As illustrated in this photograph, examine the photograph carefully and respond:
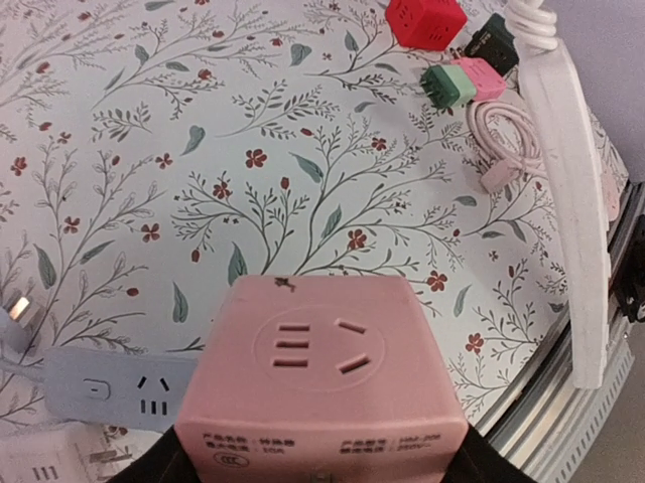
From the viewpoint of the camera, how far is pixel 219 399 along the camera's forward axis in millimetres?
61

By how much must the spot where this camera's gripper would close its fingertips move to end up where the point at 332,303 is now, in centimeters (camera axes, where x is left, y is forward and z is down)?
(-0.3, 0.1, -3.4)

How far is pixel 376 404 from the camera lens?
62 mm

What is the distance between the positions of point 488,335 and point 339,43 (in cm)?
30.5

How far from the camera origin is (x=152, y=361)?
0.170m

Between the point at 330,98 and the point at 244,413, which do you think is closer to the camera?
the point at 244,413

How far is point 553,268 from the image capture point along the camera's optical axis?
0.984 feet

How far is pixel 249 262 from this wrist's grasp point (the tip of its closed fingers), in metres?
0.147

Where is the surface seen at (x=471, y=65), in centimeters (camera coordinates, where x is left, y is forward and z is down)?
(-16.9, 32.5, -19.0)

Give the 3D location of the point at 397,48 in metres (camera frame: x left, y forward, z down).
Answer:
(-0.084, 0.324, -0.201)

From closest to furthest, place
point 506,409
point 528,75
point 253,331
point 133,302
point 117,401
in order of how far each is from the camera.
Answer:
point 253,331
point 528,75
point 117,401
point 133,302
point 506,409

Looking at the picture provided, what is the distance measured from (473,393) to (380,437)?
0.234 m

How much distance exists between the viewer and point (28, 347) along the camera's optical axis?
169 mm

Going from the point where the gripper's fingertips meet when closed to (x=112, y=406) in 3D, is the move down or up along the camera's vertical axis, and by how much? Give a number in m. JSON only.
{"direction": "down", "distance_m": 0.044}

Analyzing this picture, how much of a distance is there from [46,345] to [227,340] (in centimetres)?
19.6

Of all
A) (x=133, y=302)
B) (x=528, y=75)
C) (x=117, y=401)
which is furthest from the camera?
(x=133, y=302)

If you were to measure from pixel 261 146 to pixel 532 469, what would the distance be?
38.3 centimetres

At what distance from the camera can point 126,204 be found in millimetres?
215

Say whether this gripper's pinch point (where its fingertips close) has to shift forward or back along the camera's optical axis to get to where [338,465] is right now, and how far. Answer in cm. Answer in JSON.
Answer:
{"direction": "back", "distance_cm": 3.2}

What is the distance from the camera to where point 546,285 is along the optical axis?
0.955 ft

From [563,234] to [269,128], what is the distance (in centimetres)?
22.3

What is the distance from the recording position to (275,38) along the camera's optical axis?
0.940ft

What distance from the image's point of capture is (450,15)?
0.282 m

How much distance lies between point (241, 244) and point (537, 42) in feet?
0.703

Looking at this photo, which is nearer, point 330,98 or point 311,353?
point 311,353

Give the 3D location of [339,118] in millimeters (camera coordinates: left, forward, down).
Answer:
(-17, 277, -100)

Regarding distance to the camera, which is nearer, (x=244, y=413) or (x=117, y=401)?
(x=244, y=413)
